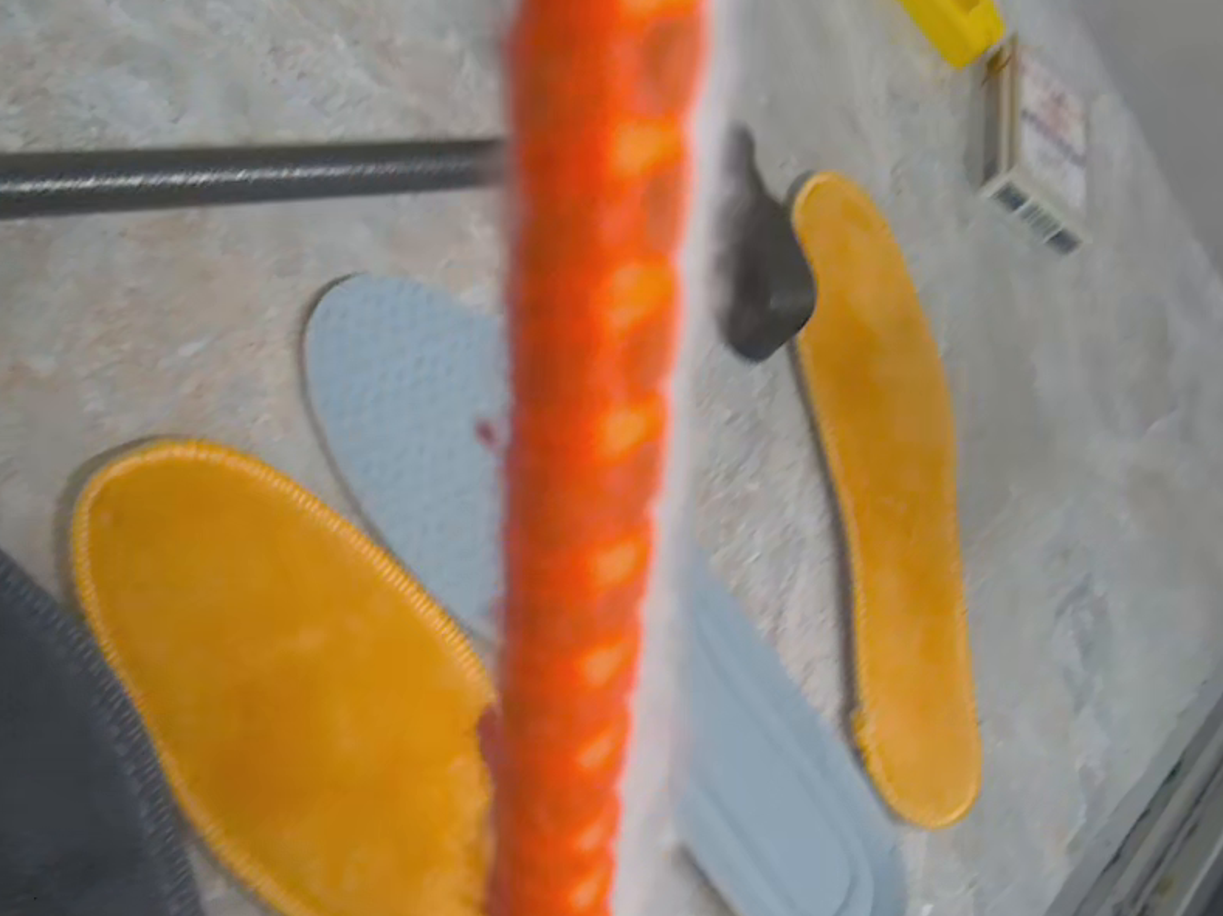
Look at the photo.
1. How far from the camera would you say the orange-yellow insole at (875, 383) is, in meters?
Looks like 0.393 meters.
